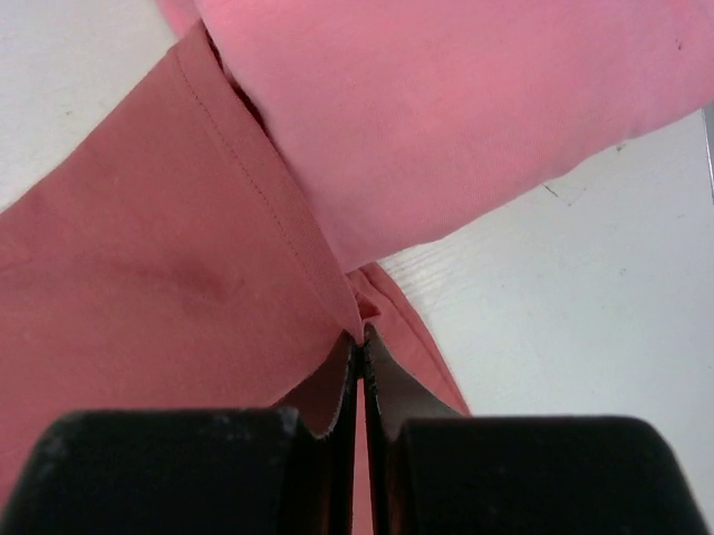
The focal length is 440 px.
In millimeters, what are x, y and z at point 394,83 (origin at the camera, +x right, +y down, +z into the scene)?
(8, -57, 130)

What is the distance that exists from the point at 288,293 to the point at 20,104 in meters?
0.127

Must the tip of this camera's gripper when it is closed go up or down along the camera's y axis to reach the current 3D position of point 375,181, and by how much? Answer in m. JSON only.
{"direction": "up", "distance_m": 0.047}

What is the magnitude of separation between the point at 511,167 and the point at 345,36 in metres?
0.066

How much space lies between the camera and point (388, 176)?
138 millimetres

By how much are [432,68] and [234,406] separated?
0.174 m

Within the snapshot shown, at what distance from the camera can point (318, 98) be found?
12.6 cm

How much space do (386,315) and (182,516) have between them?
0.620 ft

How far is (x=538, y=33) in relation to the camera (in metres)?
0.135

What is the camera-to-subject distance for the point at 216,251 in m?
0.185

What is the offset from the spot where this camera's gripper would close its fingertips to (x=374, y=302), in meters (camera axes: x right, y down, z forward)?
(0.005, -0.004, 0.064)

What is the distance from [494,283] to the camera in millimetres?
232

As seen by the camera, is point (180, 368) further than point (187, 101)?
Yes

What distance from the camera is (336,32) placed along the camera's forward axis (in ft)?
0.406

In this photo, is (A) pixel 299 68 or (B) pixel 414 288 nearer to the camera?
(A) pixel 299 68

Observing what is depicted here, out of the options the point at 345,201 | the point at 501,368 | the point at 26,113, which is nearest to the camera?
the point at 345,201

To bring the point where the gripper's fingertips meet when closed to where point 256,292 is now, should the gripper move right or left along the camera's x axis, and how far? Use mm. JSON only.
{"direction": "left", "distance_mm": 47}

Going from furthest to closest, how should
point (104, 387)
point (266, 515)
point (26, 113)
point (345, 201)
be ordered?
1. point (104, 387)
2. point (26, 113)
3. point (345, 201)
4. point (266, 515)

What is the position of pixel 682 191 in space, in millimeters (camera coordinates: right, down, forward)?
(175, -46, 240)

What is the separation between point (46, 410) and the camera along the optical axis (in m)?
0.199

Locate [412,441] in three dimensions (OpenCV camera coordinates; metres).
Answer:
(0.003, 0.013, 0.033)

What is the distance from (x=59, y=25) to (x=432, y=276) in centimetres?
18.7

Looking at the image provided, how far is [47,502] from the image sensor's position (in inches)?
1.18

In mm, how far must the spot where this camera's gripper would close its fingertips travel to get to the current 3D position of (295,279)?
53

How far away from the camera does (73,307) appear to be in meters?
0.186

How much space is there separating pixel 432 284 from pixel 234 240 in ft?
0.328

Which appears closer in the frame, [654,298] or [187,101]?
[187,101]
